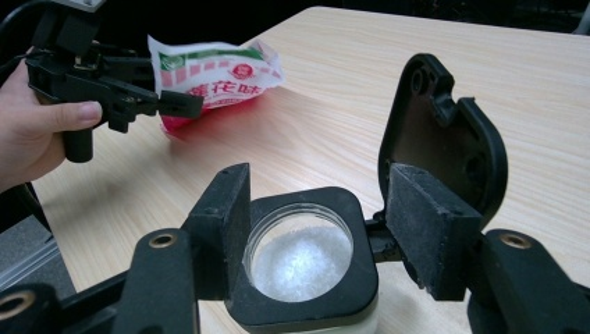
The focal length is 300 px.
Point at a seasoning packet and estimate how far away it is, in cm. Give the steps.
Position in the image: (224, 73)
Opposite edges: (155, 72), (283, 77)
Span in pixels = sqrt((283 - 155)^2 + (77 - 72)^2) = 128 px
True span: about 12.9 cm
Depth = focal length * true span / span in pixels = 300 * 12.9 / 128 = 30.2 cm
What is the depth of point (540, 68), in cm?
35.3
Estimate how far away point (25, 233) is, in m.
1.21
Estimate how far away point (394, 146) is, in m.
0.14
